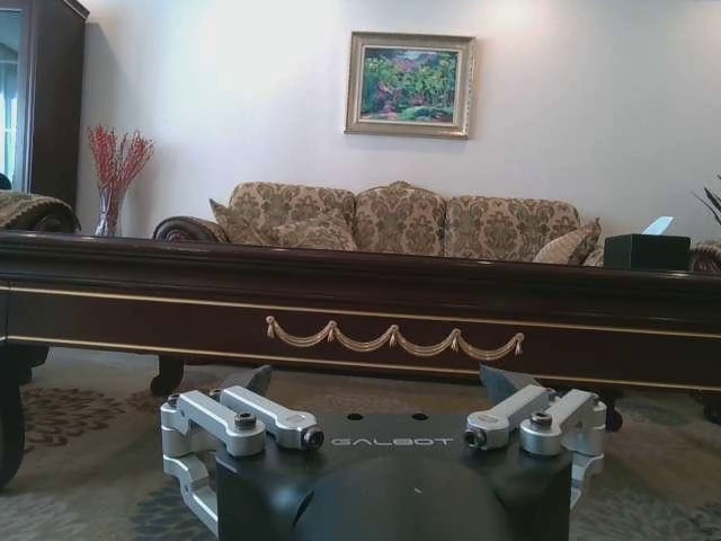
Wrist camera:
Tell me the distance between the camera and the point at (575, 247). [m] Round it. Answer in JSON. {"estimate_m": 2.1}
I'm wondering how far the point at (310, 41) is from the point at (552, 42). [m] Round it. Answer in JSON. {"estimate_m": 1.6}
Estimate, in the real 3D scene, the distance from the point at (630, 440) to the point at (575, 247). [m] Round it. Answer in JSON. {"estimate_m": 1.0}
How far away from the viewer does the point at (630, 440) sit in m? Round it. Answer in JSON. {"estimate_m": 1.4}
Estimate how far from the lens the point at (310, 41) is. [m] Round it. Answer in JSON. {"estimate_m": 2.9}
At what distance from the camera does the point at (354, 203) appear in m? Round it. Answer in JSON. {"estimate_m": 2.7}
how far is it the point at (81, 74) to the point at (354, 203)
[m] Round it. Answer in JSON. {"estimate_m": 2.1}
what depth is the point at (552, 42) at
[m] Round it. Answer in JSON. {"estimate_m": 2.9}
